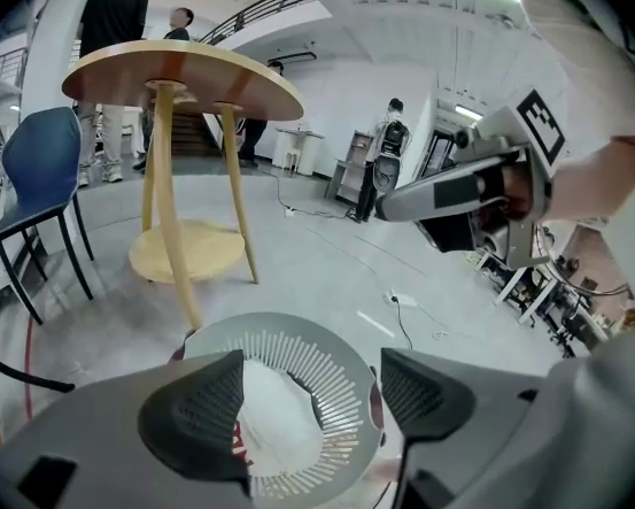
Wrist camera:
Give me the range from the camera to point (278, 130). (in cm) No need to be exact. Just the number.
309
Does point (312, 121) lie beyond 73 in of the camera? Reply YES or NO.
YES
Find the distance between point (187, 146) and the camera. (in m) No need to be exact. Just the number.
2.45
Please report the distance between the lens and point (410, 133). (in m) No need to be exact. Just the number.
1.63
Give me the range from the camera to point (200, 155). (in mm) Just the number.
2590
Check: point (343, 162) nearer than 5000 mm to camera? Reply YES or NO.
YES
